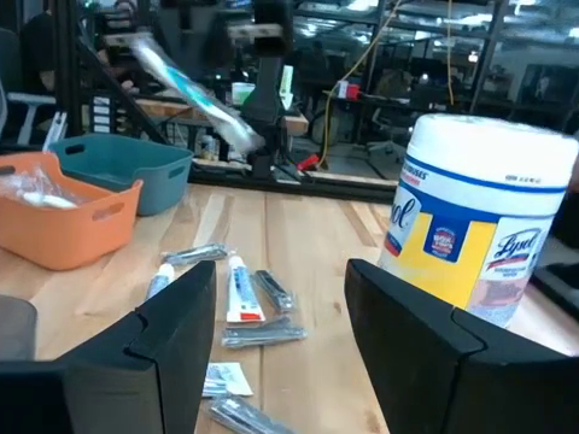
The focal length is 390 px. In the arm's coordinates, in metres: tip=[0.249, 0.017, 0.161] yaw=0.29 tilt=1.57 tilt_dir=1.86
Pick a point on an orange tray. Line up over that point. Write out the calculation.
Orange tray: pixel (63, 239)
Where the gripper would land: below the picture
Gap right in the picture ≈ -0.195 m
Gap up in the picture ≈ 0.270 m
Picture right, in the arm's axes = (cos(yaw), sin(yaw)) = (cos(0.29), sin(0.29)) = (0.958, 0.286)
Picture up, in the arm's axes = (-sin(yaw), cos(yaw)) = (-0.286, 0.958)
Move = gap right × picture right + gap up × picture up = -0.195 × (0.958, 0.286) + 0.270 × (-0.286, 0.958) = (-0.264, 0.203) m
Goal = tip + move = (0.249, 0.017) + (-0.264, 0.203) = (-0.015, 0.220) m
Distance to move = √((-0.264)² + 0.203²) = 0.333 m
Lined up before moving (within 0.02 m)? 0.333 ≥ 0.02, so no
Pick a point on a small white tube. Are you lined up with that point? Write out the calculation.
Small white tube: pixel (245, 311)
Where the gripper would land: below the picture
Gap right in the picture ≈ -0.005 m
Gap up in the picture ≈ 0.228 m
Picture right, in the arm's axes = (cos(yaw), sin(yaw)) = (cos(0.29), sin(0.29)) = (0.958, 0.286)
Picture up, in the arm's axes = (-sin(yaw), cos(yaw)) = (-0.286, 0.958)
Move = gap right × picture right + gap up × picture up = -0.005 × (0.958, 0.286) + 0.228 × (-0.286, 0.958) = (-0.070, 0.217) m
Goal = tip + move = (0.249, 0.017) + (-0.070, 0.217) = (0.179, 0.234) m
Distance to move = √((-0.070)² + 0.217²) = 0.228 m
Lined up (within 0.02 m)? 0.228 ≥ 0.02, so no
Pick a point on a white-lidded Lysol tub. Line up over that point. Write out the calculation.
White-lidded Lysol tub: pixel (486, 170)
Where the gripper would land: below the picture
Gap right in the picture ≈ 0.133 m
Gap up in the picture ≈ 0.137 m
Picture right, in the arm's axes = (cos(yaw), sin(yaw)) = (cos(0.29), sin(0.29)) = (0.958, 0.286)
Picture up, in the arm's axes = (-sin(yaw), cos(yaw)) = (-0.286, 0.958)
Move = gap right × picture right + gap up × picture up = 0.133 × (0.958, 0.286) + 0.137 × (-0.286, 0.958) = (0.088, 0.169) m
Goal = tip + move = (0.249, 0.017) + (0.088, 0.169) = (0.337, 0.186) m
Distance to move = √(0.088² + 0.169²) = 0.191 m
Lined up before moving (within 0.02 m)? 0.191 ≥ 0.02, so no
